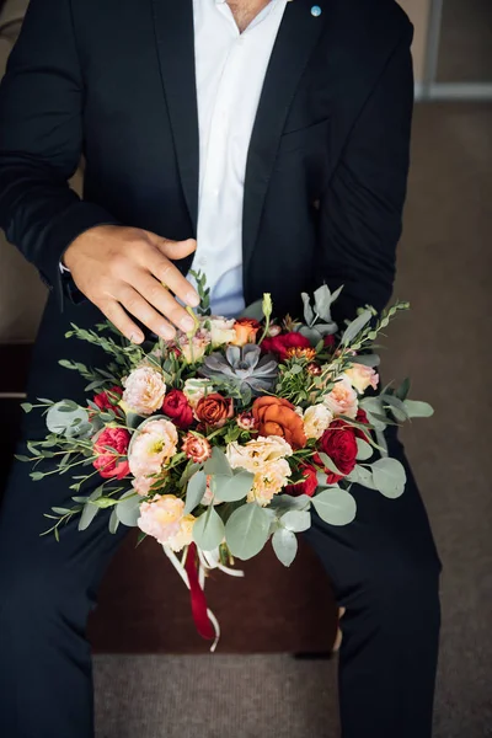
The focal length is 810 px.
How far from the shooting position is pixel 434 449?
7.16ft

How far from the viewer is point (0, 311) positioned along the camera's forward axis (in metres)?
1.80

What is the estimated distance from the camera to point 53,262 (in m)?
1.25

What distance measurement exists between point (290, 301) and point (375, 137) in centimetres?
34

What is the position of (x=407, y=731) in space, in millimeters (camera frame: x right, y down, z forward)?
(269, 603, 1349)

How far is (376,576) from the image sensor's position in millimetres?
1283

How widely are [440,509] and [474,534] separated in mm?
101

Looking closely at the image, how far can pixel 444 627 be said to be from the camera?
1.79 m

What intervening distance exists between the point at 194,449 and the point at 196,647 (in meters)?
0.79

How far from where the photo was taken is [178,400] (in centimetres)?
108

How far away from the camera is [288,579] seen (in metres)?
1.57

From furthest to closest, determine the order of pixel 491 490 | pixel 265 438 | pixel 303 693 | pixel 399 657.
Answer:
pixel 491 490, pixel 303 693, pixel 399 657, pixel 265 438

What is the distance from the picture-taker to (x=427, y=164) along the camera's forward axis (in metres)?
3.20

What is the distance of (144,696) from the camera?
1642mm

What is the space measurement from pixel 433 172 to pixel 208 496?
242cm

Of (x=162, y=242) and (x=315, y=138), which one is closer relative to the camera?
(x=162, y=242)

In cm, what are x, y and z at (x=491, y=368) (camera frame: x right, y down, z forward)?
(73, 0, 243)

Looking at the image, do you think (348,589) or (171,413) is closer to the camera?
(171,413)

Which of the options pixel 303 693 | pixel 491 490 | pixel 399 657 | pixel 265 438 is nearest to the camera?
pixel 265 438

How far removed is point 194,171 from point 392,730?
39.4 inches

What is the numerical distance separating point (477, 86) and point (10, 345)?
2.69 metres

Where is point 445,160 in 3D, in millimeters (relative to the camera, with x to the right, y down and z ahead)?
(796, -831, 3227)

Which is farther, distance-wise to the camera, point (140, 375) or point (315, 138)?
point (315, 138)
